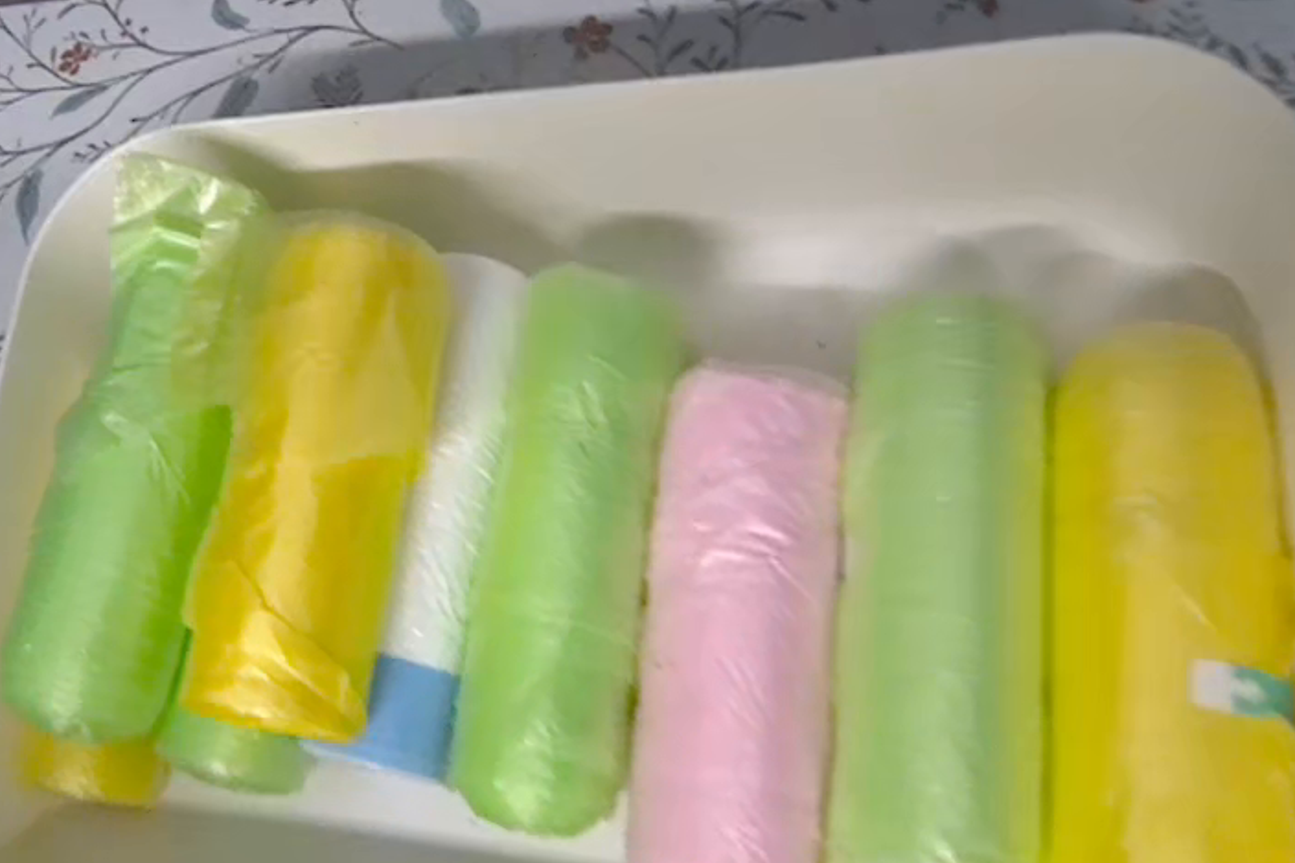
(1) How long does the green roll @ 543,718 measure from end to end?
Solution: about 14.3 cm
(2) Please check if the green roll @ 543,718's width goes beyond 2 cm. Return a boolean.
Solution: true
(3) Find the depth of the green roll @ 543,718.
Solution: about 31.9 cm
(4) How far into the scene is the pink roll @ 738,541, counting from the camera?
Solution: about 32.1 cm
